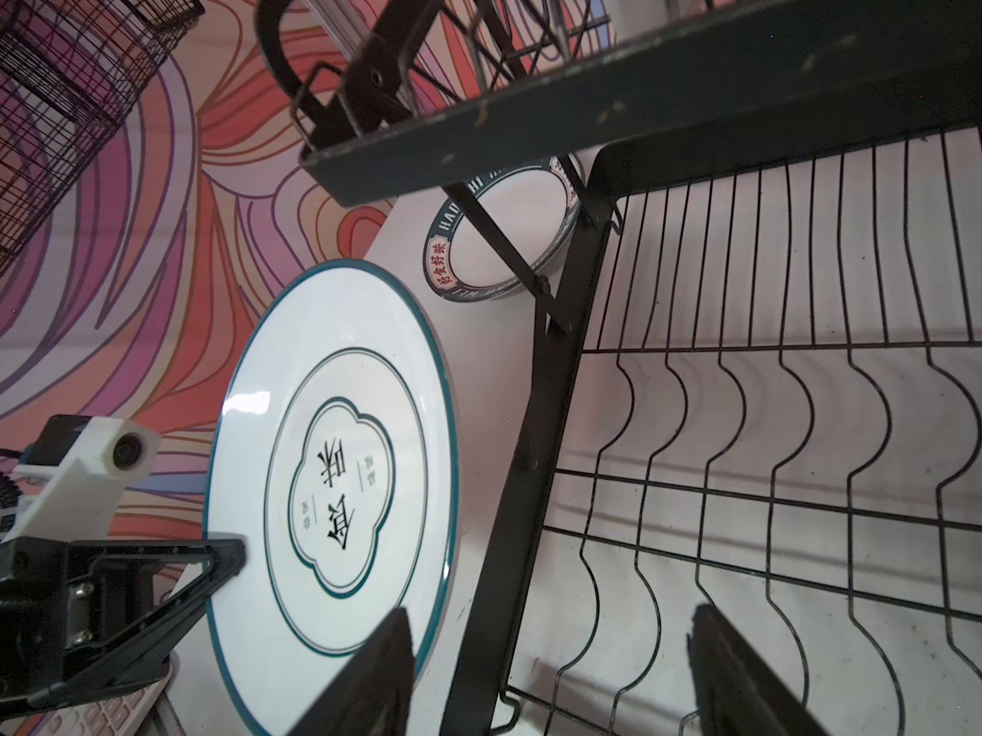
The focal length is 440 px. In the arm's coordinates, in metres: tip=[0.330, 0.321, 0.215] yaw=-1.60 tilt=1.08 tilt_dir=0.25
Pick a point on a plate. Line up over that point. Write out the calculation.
Plate: pixel (333, 461)
Where the gripper would land: (693, 650)
Offset right in the picture ~ -0.132 m
Offset up in the picture ~ 0.074 m
Picture right, in the arm's axes = (cos(yaw), sin(yaw)) = (cos(-1.60), sin(-1.60)) = (-0.029, -1.000)
Picture up, in the arm's axes = (-sin(yaw), cos(yaw)) = (1.000, -0.029)
Move = offset right * picture right + offset up * picture up = -0.132 * (-0.029, -1.000) + 0.074 * (1.000, -0.029) = (0.078, 0.130) m
New position = tip + move = (0.330, 0.321) + (0.078, 0.130) = (0.408, 0.451) m
Length of the move = sqrt(0.078**2 + 0.130**2) = 0.152 m
Lined up before moving (within 0.02 m)? 0.152 >= 0.02, so no
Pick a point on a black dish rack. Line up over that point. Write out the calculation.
Black dish rack: pixel (927, 323)
Where the gripper would land: (693, 650)
Offset right in the picture ~ 0.152 m
Offset up in the picture ~ 0.140 m
Picture right, in the arm's axes = (cos(yaw), sin(yaw)) = (cos(-1.60), sin(-1.60)) = (-0.029, -1.000)
Picture up, in the arm's axes = (-sin(yaw), cos(yaw)) = (1.000, -0.029)
Move = offset right * picture right + offset up * picture up = 0.152 * (-0.029, -1.000) + 0.140 * (1.000, -0.029) = (0.136, -0.156) m
New position = tip + move = (0.330, 0.321) + (0.136, -0.156) = (0.466, 0.165) m
Length of the move = sqrt(0.136**2 + (-0.156)**2) = 0.207 m
Lined up before moving (within 0.02 m)? 0.207 >= 0.02, so no
